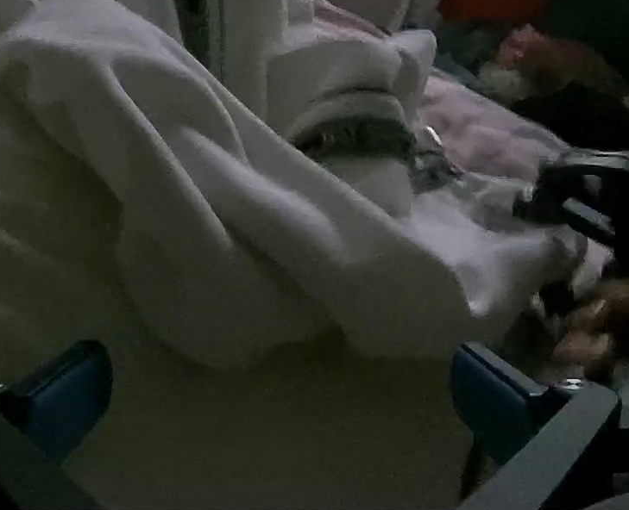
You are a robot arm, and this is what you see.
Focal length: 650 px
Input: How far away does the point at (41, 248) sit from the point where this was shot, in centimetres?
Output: Estimated at 18 centimetres.
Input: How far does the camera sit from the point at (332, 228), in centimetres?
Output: The point at (332, 228) sits about 19 centimetres away.
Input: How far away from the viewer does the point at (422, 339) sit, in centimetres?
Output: 20 centimetres.
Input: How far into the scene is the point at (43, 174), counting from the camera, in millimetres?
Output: That's 191 millimetres.
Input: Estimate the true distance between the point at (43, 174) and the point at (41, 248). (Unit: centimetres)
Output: Close to 3 centimetres.
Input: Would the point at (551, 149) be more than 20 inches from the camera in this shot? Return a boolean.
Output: true
